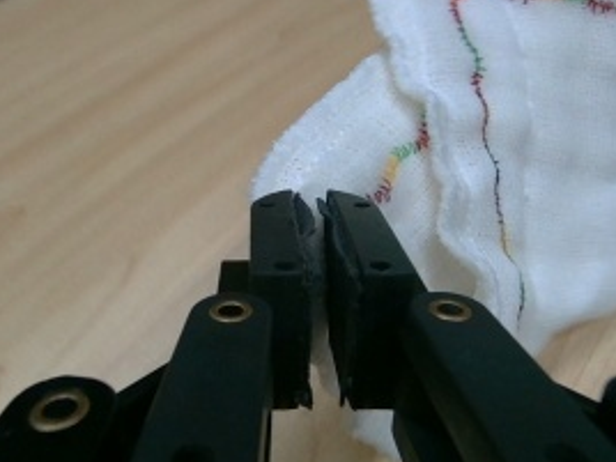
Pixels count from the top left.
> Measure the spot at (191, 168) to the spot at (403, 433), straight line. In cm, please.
I'd say 18.3 centimetres.
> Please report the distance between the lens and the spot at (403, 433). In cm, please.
Roughly 7.7 centimetres.
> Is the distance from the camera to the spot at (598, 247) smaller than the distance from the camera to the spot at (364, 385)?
No.
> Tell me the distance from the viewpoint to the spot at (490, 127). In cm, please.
Roughly 14.5 centimetres.
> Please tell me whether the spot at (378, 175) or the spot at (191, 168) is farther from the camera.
Farther: the spot at (191, 168)
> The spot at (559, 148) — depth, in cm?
Depth: 16.8 centimetres.
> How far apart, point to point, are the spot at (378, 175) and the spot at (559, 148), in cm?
roughly 8.3 centimetres
